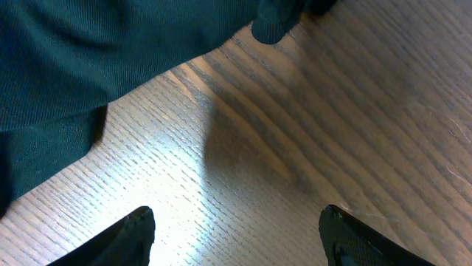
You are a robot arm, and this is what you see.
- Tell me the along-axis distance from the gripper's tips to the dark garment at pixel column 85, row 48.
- around 5.3 centimetres
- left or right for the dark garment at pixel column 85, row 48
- left
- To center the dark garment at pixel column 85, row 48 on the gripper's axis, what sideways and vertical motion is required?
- left 7.5 centimetres; up 5.8 centimetres
